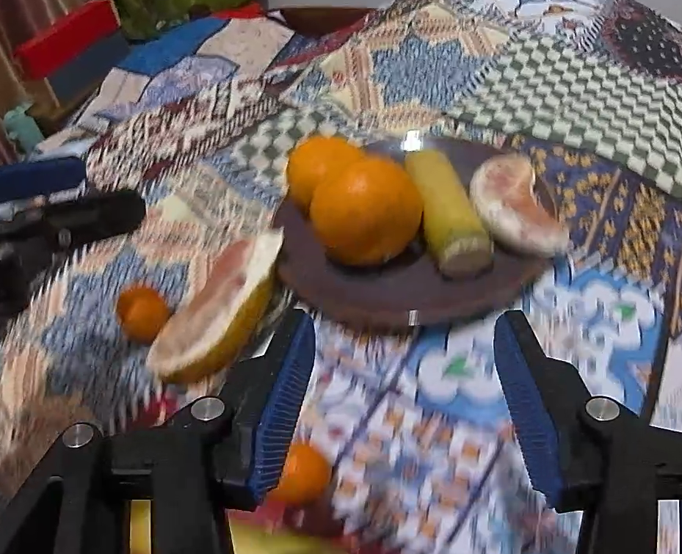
[request] Where along the depth axis is the spot at (228, 330), counting from the camera? Roughly is fine. Reply in plain English.
[reply] The spot at (228, 330) sits 0.25 metres from the camera.
[request] Estimate the distance between the camera and the spot at (226, 469). Roughly is fine. Reply in plain English.
[reply] The distance between the lens and the spot at (226, 469) is 0.07 metres.
[request] From the spot at (556, 383), how far is the spot at (633, 297)? Roughly is fine. Reply in plain English.
[reply] The vector from the spot at (556, 383) to the spot at (633, 297) has a length of 0.21 metres.
